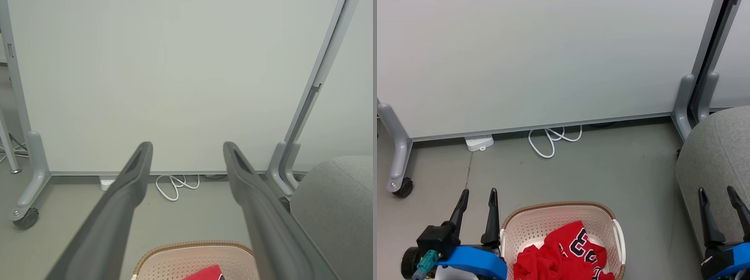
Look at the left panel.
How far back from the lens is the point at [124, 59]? 0.57 metres
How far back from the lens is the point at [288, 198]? 0.78 metres
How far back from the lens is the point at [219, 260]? 0.49 metres
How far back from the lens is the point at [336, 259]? 0.45 metres
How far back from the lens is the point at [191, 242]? 0.45 metres
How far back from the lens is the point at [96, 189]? 0.78 metres
